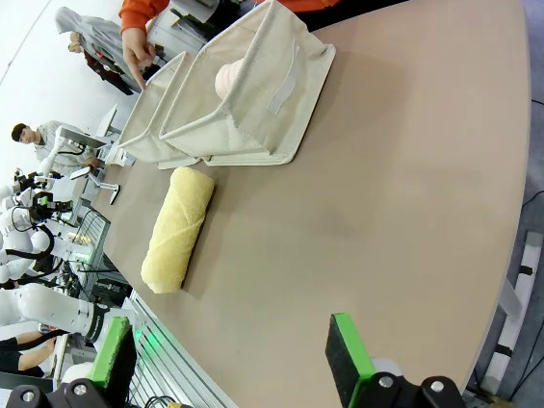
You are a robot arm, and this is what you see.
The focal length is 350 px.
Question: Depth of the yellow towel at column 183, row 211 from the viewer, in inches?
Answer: Approx. 23.3 inches

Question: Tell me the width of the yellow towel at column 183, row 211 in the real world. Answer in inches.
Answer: Approx. 3.0 inches

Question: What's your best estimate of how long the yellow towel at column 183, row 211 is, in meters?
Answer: Approx. 0.221 meters

